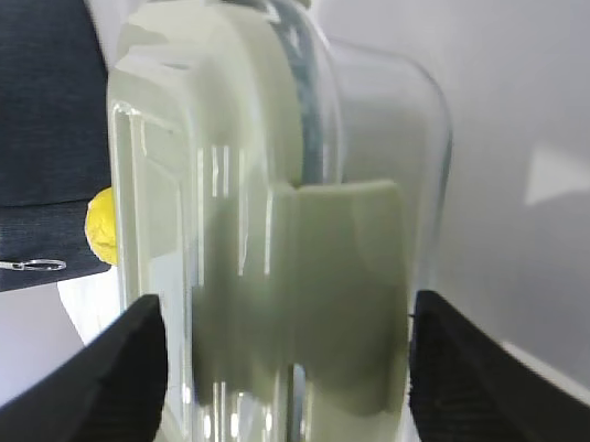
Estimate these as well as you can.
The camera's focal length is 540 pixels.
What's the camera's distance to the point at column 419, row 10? 130 millimeters
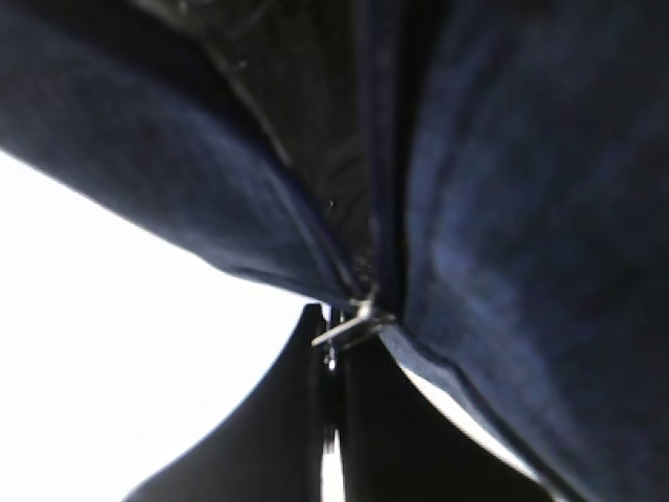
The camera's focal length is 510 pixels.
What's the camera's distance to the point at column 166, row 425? 180 millimeters
